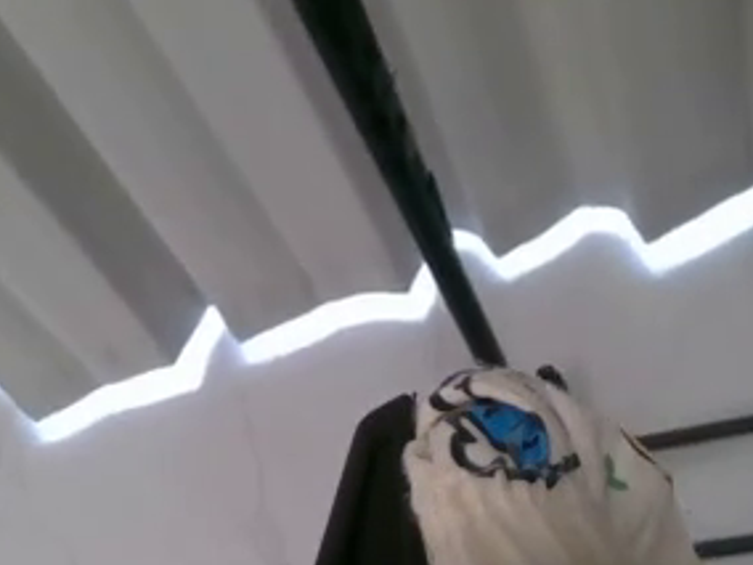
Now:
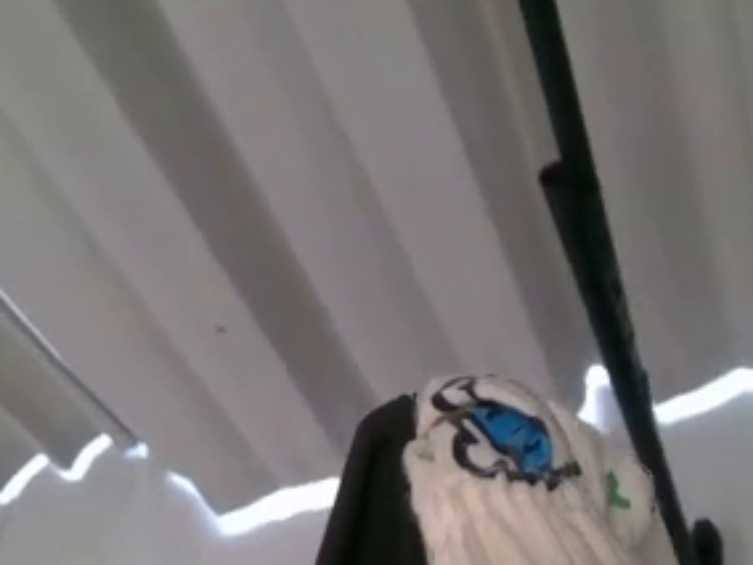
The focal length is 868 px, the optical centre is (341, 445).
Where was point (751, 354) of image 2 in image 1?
[591, 191]
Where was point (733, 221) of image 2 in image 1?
[556, 28]
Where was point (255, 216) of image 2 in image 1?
[14, 56]
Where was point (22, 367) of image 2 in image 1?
out of view
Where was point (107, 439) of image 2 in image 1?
out of view
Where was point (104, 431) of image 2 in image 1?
out of view
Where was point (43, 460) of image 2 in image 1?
out of view
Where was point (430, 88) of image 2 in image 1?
out of view
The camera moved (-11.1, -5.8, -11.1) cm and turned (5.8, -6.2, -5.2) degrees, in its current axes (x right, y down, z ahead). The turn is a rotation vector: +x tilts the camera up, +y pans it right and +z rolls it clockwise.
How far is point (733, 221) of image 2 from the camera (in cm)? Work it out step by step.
In image 1: (556, 28)
Lens distortion: small
Corrected for the turn = (556, 28) rotated by (-5.8, 6.2, 5.2) degrees = (681, 144)
Parallax in y = 144 - 221 = -77 px
Pixels from centre = 144 - 445 = -301 px
Depth = (focal length * move down - pixels from centre * move ahead) / parallax = (868 * (-5.8) - (-301) * (-11.1)) / (-77) = (-5034.4 - 3341.1) / (-77) = -8375.5 / (-77) = 108.8 cm
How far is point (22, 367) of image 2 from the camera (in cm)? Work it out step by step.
In image 1: out of view, so can't triangulate
Depth: about 161.1 cm
